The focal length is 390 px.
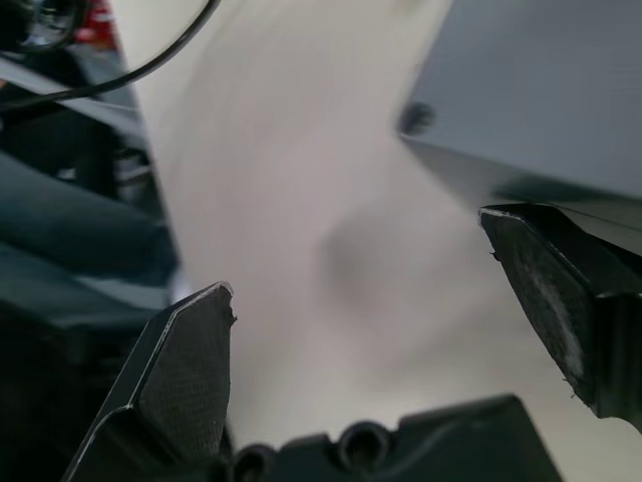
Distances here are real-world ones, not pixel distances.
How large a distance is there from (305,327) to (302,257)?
0.080ft

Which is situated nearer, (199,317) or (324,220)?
(199,317)

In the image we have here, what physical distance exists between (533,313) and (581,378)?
17 mm

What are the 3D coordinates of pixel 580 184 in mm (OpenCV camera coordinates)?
(41, -9, 63)

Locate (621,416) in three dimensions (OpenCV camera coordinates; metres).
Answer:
(0.047, 0.028, 0.062)

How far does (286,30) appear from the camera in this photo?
18.1cm

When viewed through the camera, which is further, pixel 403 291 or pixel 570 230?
pixel 403 291

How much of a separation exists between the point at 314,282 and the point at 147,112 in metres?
0.139

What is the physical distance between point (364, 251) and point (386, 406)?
1.84 inches

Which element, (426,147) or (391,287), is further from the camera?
(391,287)

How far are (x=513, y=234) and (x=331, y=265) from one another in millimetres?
62

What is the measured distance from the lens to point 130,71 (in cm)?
22.0

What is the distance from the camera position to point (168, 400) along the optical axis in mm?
67

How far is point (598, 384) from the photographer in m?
0.063

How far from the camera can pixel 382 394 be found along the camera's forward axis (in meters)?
0.113

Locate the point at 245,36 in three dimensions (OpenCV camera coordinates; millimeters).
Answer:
(-37, -97, 191)

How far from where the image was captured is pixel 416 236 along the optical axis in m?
0.123

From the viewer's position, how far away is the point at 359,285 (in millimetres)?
126

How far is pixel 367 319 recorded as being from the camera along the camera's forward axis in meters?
0.122

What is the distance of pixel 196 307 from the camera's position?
0.088m

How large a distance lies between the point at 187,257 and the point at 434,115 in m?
0.120
